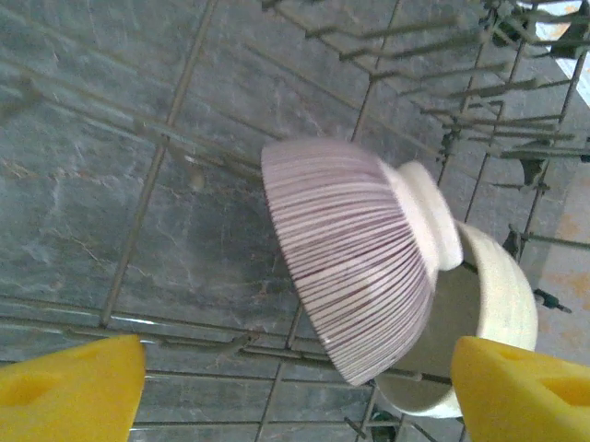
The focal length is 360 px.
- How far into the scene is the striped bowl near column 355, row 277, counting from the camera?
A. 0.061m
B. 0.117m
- B
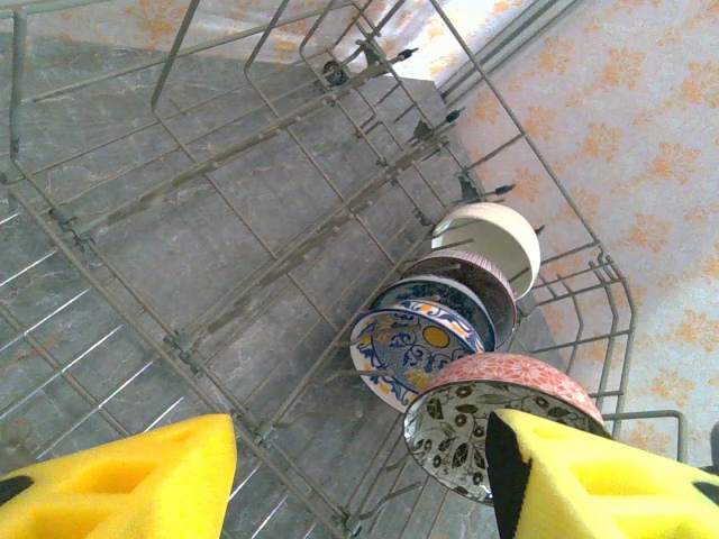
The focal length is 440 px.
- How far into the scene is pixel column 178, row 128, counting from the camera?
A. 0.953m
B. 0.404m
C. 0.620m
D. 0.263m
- B
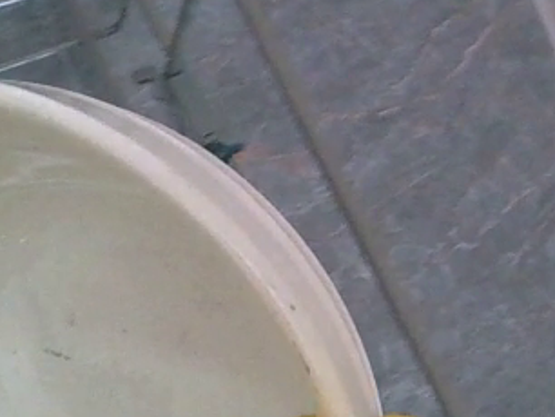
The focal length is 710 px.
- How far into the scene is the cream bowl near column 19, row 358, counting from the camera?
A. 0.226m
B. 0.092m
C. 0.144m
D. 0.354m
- C
